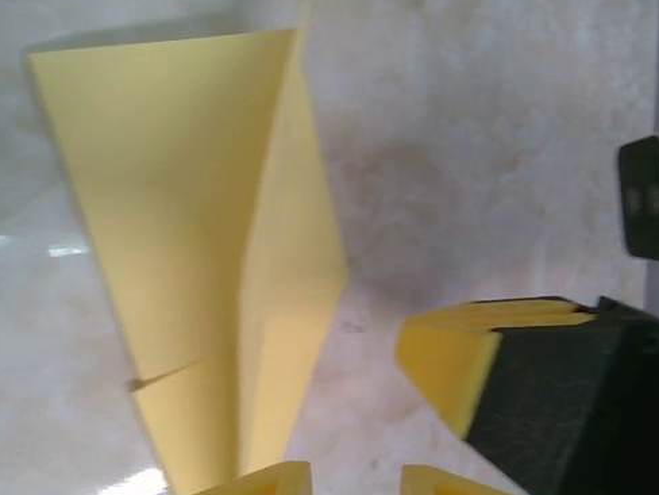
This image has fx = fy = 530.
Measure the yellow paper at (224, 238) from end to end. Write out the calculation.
Real size: about 14.6 cm
Endpoints: (163, 42), (287, 437)
Apparent size = sqrt((287 - 163)^2 + (437 - 42)^2) = 414 px
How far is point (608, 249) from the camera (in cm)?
45.9
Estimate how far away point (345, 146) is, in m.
0.219
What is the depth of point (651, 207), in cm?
16.3
